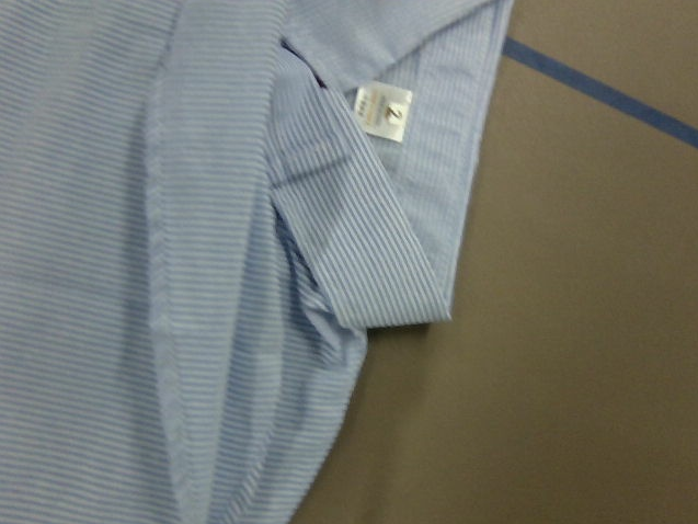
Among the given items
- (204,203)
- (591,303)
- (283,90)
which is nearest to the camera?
(204,203)

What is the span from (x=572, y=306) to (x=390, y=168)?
107 mm

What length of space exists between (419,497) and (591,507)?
0.266ft

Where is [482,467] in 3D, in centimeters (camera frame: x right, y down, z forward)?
(5.7, 8.8, 21.7)

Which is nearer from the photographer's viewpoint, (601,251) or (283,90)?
(283,90)

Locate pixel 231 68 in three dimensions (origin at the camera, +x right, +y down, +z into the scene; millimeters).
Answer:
(-45, -75, 197)

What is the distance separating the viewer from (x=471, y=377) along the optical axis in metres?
0.221

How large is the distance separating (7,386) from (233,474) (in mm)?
86

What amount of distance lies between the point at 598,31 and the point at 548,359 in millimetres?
166

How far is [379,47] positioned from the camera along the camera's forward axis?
0.221 metres

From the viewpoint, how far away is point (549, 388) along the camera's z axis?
0.748 ft

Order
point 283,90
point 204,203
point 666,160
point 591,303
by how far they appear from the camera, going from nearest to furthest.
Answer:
point 204,203, point 283,90, point 591,303, point 666,160

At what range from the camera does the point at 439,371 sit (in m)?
0.218

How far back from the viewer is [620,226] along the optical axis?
24.8cm

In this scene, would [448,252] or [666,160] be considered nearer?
[448,252]

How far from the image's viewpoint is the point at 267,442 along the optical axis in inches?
7.63

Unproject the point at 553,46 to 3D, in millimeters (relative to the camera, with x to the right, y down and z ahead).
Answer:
(101, -106, 248)

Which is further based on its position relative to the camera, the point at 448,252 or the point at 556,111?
the point at 556,111

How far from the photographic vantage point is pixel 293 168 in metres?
0.206

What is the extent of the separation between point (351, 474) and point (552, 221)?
0.478 ft

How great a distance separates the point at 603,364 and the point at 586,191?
0.272 ft

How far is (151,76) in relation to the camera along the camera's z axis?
0.204 m

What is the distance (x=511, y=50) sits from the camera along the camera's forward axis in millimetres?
246
